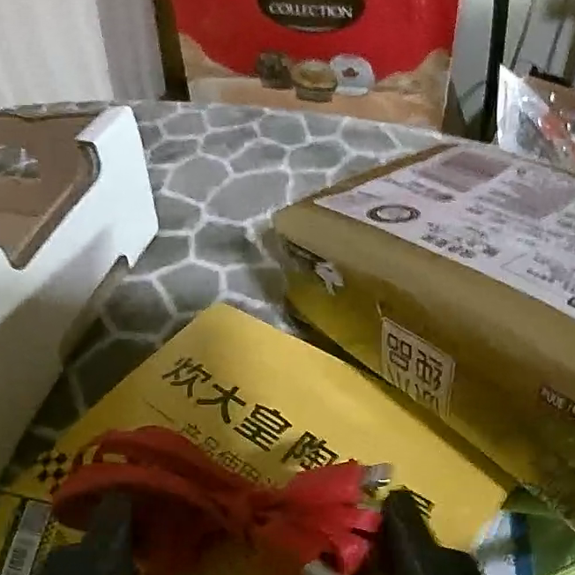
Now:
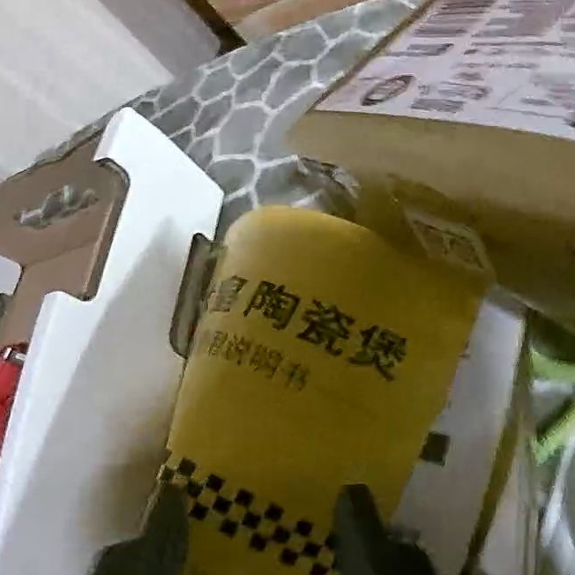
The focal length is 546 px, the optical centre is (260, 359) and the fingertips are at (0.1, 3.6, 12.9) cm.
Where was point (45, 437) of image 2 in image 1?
out of view
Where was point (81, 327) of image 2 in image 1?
[5, 293]
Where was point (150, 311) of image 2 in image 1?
[61, 309]
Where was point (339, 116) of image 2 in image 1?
[342, 218]
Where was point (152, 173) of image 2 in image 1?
[117, 177]
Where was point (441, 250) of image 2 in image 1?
[401, 365]
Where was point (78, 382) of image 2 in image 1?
out of view
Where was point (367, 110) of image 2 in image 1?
[373, 224]
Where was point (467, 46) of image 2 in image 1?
[470, 204]
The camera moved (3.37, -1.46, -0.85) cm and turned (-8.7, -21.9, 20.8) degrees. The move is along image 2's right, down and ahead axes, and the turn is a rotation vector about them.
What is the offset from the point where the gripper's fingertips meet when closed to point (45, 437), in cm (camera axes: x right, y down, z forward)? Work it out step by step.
Same point in image 1: out of view, so can't triangulate
Depth ≈ 14.6 cm
Right of the camera ≈ -6.1 cm
Down from the camera ≈ 2.2 cm
From the fingertips = (right, down, depth) − fingertips = (-6.1, 2.2, 14.6) − (0.1, 3.6, 12.9) = (-6.2, -1.4, 1.7) cm
Would the fingertips close on that exact spot? no
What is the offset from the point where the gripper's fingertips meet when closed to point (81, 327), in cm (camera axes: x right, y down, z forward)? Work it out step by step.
Same point in image 1: (5, 293)
Lens distortion: too large to triangulate
Depth ≈ 15.9 cm
Right of the camera ≈ -5.4 cm
Down from the camera ≈ -1.0 cm
From the fingertips = (right, down, depth) − fingertips = (-5.4, -1.0, 15.9) − (0.1, 3.6, 12.9) = (-5.5, -4.6, 3.0) cm
Would the fingertips close on that exact spot? no
